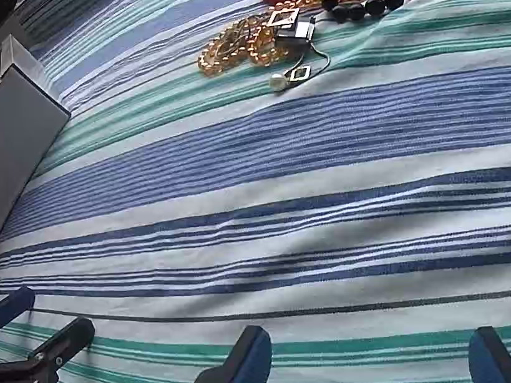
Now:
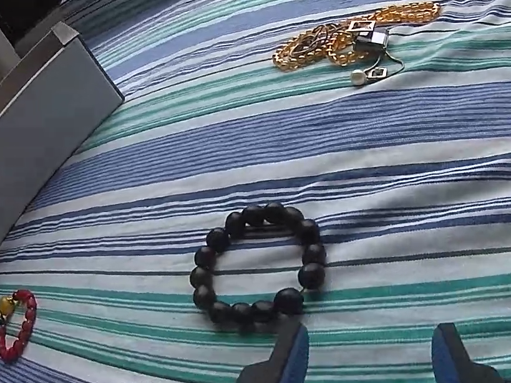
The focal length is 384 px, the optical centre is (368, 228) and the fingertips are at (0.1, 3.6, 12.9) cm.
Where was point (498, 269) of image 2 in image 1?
[415, 327]
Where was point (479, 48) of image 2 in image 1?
[417, 31]
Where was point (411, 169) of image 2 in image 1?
[326, 202]
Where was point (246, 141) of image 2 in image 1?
[170, 168]
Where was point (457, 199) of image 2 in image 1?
[374, 239]
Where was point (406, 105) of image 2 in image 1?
[327, 115]
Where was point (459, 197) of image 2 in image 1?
[377, 236]
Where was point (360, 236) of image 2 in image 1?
[272, 285]
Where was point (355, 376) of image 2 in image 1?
out of view
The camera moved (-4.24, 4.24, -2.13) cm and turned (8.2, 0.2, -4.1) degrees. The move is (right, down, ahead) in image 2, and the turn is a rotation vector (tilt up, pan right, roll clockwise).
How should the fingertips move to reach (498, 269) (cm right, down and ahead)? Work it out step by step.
In image 1: (415, 327)
Lens distortion: small
Without the rotation = (415, 327) rotated by (-8.2, -0.2, 4.1) degrees = (406, 391)
Parallax in y = 391 - 269 = 122 px
Pixels from centre = 391 - 228 = 163 px
Depth = (focal length * move down - pixels from centre * move ahead) / parallax = (384 * 4.24 - 163 * (-2.13)) / 122 = (1628.16 - (-347.19)) / 122 = 1975.35 / 122 = 16.2 cm
Right of the camera ~ 5.7 cm
Down from the camera ~ 1.8 cm
From the fingertips = (right, down, depth) - fingertips = (5.7, 1.8, 16.2) - (0.1, 3.6, 12.9) = (5.6, -1.8, 3.3) cm
If I closed now, would that point be between the fingertips? no
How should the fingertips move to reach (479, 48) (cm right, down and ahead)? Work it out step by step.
In image 1: (417, 31)
Lens distortion: too large to triangulate
Depth ~ 23.9 cm
Right of the camera ~ 7.7 cm
Down from the camera ~ -12.5 cm
From the fingertips = (right, down, depth) - fingertips = (7.7, -12.5, 23.9) - (0.1, 3.6, 12.9) = (7.6, -16.1, 11.0) cm
If I closed now, would that point be between the fingertips? no
